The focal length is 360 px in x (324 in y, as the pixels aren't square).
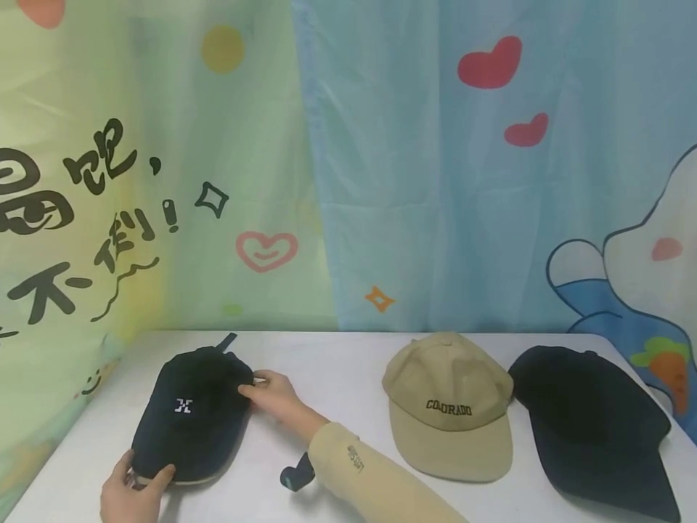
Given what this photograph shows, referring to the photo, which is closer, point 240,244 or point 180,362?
point 180,362

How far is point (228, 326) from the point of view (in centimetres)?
80.1

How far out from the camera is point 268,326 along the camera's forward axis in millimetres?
799

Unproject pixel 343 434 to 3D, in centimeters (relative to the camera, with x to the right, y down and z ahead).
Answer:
(-0.8, 24.5, 45.8)

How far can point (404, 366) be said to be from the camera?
0.63 m

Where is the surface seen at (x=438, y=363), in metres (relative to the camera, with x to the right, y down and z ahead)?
(0.134, 0.173, 0.572)

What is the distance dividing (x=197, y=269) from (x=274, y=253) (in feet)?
0.55

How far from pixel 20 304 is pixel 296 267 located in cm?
45.0

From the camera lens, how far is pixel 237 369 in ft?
2.05

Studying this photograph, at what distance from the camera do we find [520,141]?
1.834 ft

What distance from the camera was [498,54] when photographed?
0.49m

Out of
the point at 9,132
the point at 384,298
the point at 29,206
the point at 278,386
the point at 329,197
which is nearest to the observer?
the point at 9,132

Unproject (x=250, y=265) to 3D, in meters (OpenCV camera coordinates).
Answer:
(-0.195, 0.008, 0.698)

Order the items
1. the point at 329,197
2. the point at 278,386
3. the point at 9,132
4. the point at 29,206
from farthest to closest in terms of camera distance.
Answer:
the point at 329,197, the point at 278,386, the point at 29,206, the point at 9,132

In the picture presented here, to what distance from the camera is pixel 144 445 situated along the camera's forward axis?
0.52m

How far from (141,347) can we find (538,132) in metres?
0.88

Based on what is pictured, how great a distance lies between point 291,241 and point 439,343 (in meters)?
0.33

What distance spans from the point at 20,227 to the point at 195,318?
412 mm

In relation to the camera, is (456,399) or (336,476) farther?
(456,399)

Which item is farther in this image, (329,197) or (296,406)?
(329,197)

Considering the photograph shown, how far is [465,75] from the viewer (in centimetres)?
50.6

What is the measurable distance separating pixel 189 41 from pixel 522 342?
0.80 meters

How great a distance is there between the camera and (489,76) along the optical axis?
50.7 centimetres
